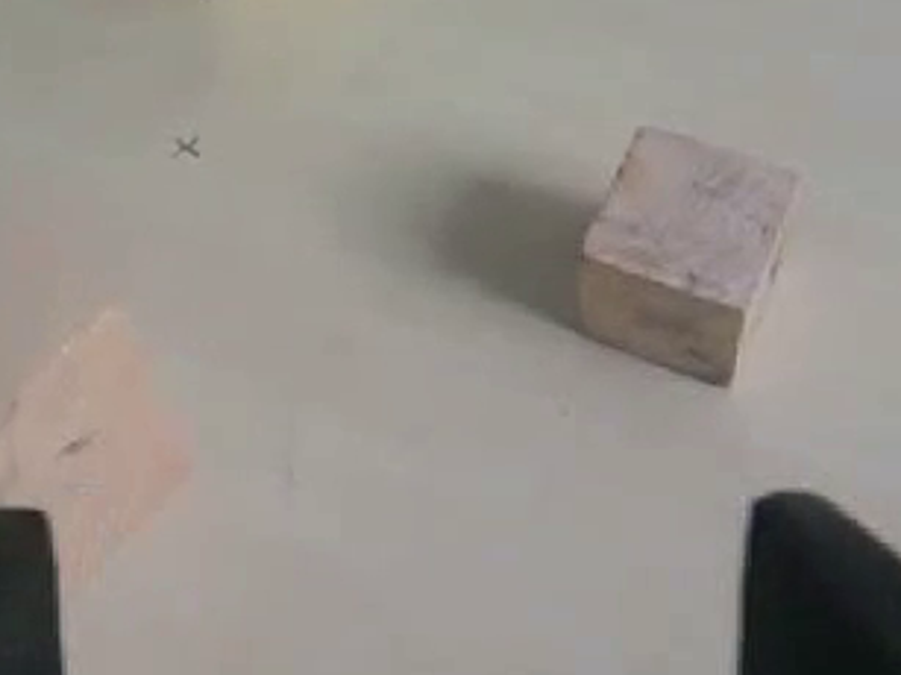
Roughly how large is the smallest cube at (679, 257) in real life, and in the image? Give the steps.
Actual size ≈ 5.2 cm
Endpoints: (646, 357), (716, 148)
Size in pixels = √((716 − 646)² + (357 − 148)²) = 220 px
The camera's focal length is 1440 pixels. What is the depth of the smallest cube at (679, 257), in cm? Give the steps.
Distance from the camera = focal length × actual size ÷ size in pixels = 1440 × 5.2 ÷ 220 = 34.0 cm
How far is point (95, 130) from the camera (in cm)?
41.1
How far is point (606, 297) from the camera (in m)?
0.334
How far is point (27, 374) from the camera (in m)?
0.279
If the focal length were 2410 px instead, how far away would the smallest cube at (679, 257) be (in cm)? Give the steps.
Distance from the camera = focal length × actual size ÷ size in pixels = 2410 × 5.2 ÷ 220 = 57.0 cm
